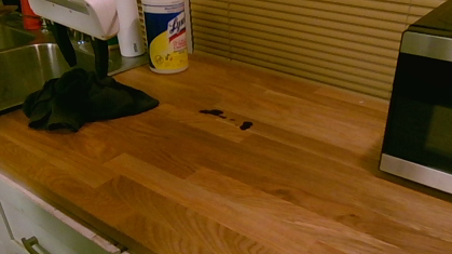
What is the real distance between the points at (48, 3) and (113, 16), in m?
0.14
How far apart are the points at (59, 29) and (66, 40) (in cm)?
2.5
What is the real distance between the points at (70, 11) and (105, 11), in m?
0.08
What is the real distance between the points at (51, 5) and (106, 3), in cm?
12.7
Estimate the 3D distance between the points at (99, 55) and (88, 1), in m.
0.12
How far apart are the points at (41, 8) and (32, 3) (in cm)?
2.3
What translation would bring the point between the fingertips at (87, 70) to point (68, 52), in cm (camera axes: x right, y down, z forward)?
-3.5, -3.4, -0.6
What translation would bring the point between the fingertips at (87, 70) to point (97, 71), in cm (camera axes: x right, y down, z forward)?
3.2, 0.9, -3.8
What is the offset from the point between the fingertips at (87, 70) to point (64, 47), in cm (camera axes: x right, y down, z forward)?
-3.8, -4.1, -1.8
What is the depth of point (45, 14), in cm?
76.1
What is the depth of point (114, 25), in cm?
70.6
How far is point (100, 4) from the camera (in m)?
0.68
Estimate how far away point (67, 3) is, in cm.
71.1
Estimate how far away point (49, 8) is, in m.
0.74
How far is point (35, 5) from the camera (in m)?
0.77
